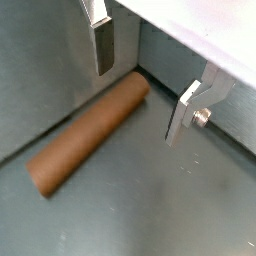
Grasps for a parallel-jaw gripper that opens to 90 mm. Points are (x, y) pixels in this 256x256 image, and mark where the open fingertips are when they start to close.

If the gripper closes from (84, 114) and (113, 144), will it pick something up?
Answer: Yes

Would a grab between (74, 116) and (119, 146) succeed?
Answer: Yes

